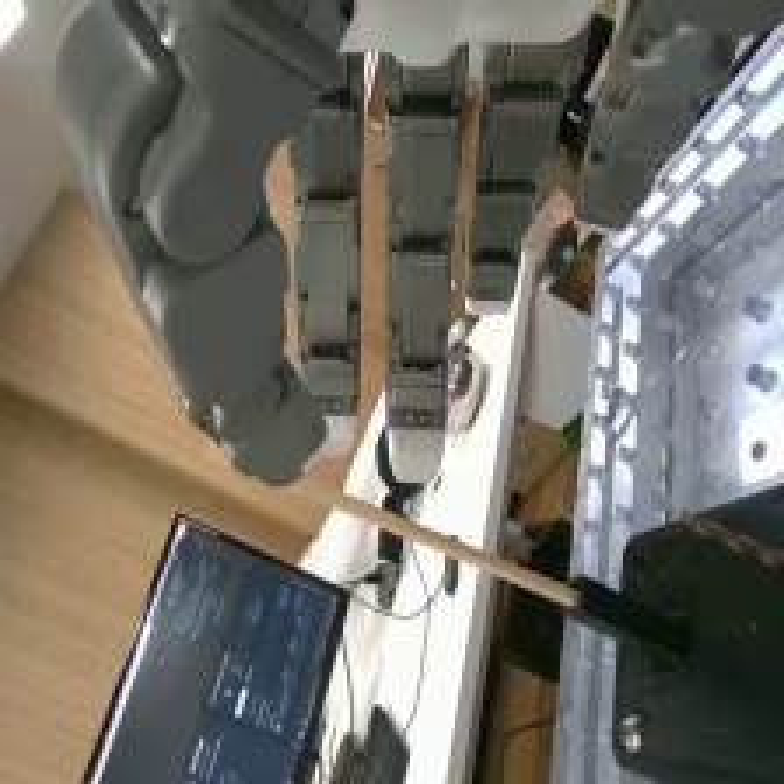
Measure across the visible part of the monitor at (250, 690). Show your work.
Real size ~ 32.5 cm
Edges: (133, 649), (321, 716)
Size in the image = sqrt((321 - 133)**2 + (716 - 649)**2) = 200 px
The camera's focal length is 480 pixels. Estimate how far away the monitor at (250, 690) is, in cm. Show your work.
Depth = focal length * real size / size in the image = 480 * 32.5 / 200 = 78.0 cm
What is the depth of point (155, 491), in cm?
247.2
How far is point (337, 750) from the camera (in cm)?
86.6
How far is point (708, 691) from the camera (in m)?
0.16
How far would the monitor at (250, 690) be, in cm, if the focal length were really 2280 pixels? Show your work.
Depth = focal length * real size / size in the image = 2280 * 32.5 / 200 = 370.5 cm
